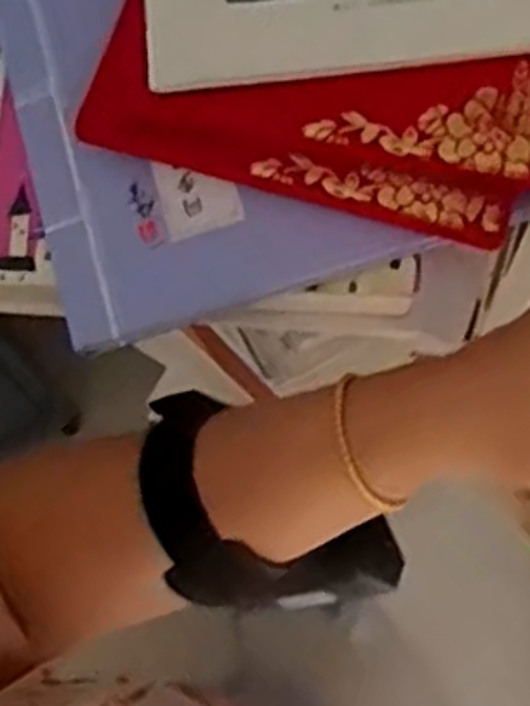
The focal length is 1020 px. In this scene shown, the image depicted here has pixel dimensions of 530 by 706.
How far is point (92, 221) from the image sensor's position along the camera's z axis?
0.381 metres

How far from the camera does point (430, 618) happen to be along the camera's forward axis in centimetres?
133.8

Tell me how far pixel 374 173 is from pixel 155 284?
0.292 ft

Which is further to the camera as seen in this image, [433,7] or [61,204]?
[61,204]

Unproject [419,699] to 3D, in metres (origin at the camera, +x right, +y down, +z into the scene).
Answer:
(0.197, 0.439, 1.316)

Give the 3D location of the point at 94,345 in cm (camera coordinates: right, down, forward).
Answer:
(-6.2, -0.3, 37.3)

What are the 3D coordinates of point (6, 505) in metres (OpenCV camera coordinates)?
(-0.095, 0.055, 0.377)

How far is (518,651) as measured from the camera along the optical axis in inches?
50.73

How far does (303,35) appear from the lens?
0.346 metres

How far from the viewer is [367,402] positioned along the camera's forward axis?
0.320 meters

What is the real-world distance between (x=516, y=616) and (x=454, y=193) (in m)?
1.051

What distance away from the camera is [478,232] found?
35.0 cm

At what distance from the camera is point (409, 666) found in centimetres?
133.1

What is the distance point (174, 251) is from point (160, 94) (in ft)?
0.192

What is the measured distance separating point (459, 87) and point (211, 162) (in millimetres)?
90

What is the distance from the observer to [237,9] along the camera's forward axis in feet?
1.151

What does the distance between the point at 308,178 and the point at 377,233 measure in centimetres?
3.2

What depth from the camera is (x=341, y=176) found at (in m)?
0.355

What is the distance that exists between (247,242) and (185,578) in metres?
0.122
